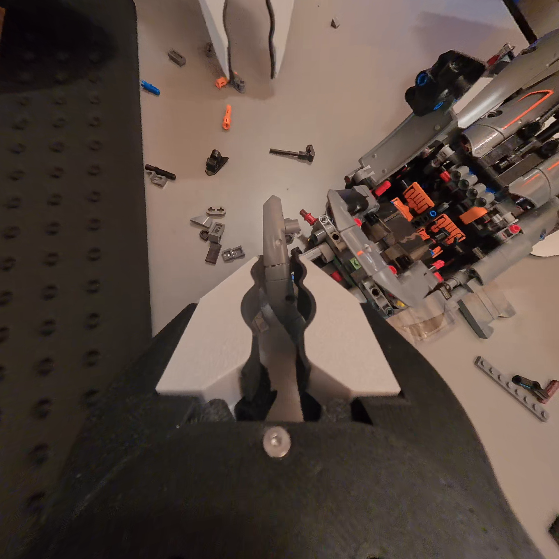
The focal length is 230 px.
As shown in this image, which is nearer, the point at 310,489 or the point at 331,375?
the point at 310,489

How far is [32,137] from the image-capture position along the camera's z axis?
0.17 m

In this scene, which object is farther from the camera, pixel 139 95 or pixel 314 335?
pixel 139 95

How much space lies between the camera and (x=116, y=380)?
0.07 metres

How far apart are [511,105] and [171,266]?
0.862 ft

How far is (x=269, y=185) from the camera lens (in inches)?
8.18

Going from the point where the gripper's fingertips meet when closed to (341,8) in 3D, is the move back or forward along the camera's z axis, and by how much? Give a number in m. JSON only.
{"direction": "forward", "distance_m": 0.136}

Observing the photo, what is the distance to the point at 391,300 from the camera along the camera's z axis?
13.9cm

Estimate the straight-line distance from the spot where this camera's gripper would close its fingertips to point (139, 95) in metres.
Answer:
0.20

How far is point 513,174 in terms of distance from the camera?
0.15 meters

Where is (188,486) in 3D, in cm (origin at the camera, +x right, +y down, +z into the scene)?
(-1.7, 3.8, 4.3)

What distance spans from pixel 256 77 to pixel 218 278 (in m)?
0.22

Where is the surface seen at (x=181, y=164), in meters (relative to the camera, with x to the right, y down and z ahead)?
(-0.084, -0.099, 0.201)

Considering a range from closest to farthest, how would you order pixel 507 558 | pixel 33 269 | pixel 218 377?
pixel 507 558, pixel 218 377, pixel 33 269

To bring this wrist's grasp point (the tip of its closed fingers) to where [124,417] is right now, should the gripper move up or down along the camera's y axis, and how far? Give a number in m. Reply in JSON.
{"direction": "down", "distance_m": 0.048}

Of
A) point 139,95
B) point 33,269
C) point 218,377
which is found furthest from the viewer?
point 139,95

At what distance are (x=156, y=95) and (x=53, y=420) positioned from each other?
26.1 cm

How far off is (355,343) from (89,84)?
0.27m

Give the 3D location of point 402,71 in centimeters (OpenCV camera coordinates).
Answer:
(14.3, -24.2, 27.3)

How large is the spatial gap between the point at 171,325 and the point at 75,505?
0.154 feet

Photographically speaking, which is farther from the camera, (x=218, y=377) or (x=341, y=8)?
(x=341, y=8)

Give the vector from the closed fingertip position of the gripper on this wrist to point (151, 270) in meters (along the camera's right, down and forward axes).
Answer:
(-0.095, 0.008, 0.022)

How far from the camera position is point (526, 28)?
0.34m

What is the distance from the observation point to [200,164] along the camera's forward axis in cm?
20.4

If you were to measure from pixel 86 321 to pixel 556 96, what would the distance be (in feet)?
1.08

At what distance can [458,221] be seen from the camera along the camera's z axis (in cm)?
16.4

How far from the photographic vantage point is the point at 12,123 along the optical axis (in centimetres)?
16.8
